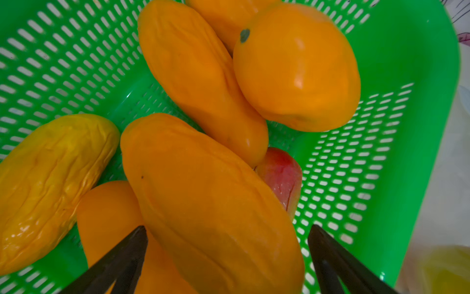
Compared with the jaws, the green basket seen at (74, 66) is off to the left.
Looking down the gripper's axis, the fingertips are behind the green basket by 3 in.
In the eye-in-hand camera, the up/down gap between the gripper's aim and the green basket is 3 in up.
